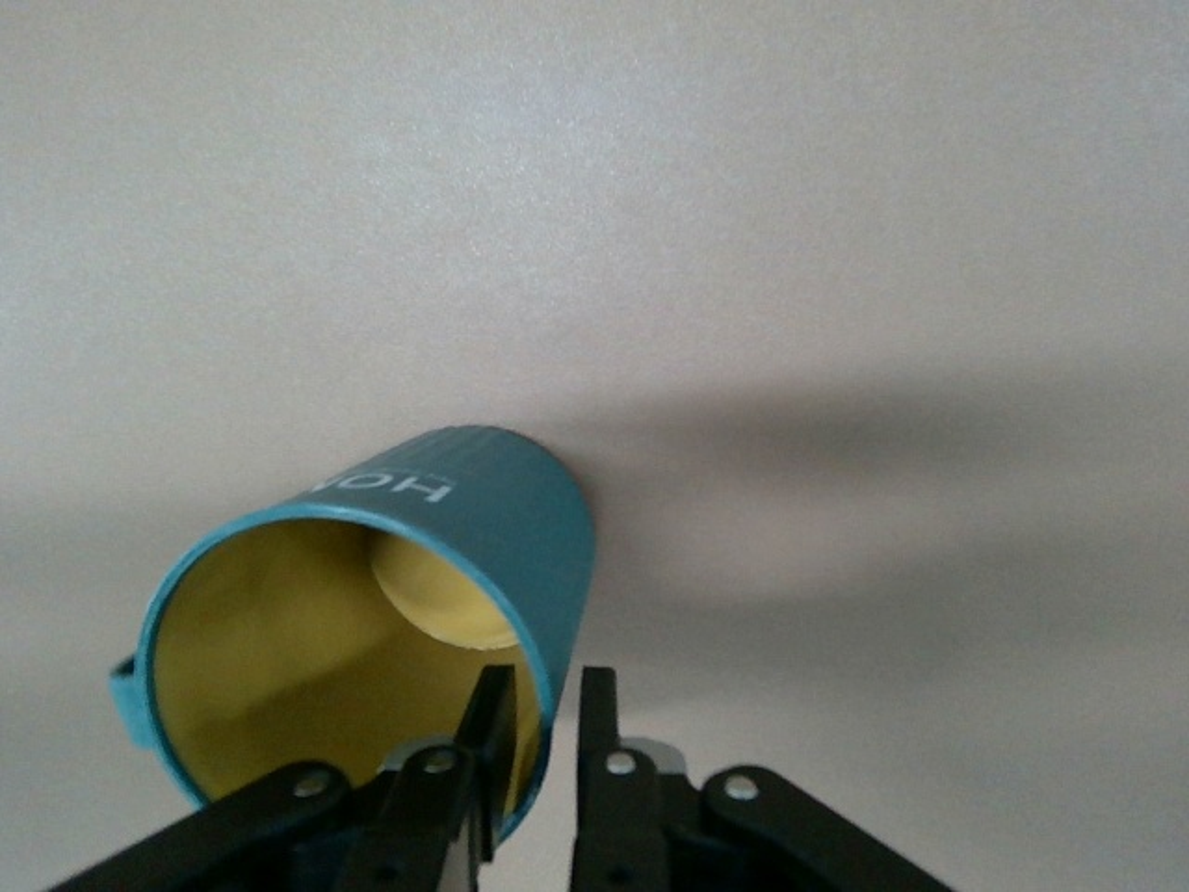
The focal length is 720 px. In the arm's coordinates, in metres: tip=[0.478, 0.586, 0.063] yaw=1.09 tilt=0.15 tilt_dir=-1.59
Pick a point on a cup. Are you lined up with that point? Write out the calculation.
Cup: at (474, 530)
Going straight down, the gripper lands at: (551, 710)
Gap right in the image ≈ -0.012 m
Gap up in the image ≈ 0.047 m
Image right, in the arm's axes = (cos(yaw), sin(yaw)) = (cos(1.09), sin(1.09)) = (0.462, 0.887)
Image up, in the arm's axes = (-sin(yaw), cos(yaw)) = (-0.887, 0.462)
Move = gap right × image right + gap up × image up = -0.012 × (0.462, 0.887) + 0.047 × (-0.887, 0.462) = (-0.047, 0.011) m
Target = tip + move = (0.478, 0.586) + (-0.047, 0.011) = (0.431, 0.597) m
Distance to move = √((-0.047)² + 0.011²) = 0.048 m
Lined up (within 0.02 m)? 0.048 ≥ 0.02, so no
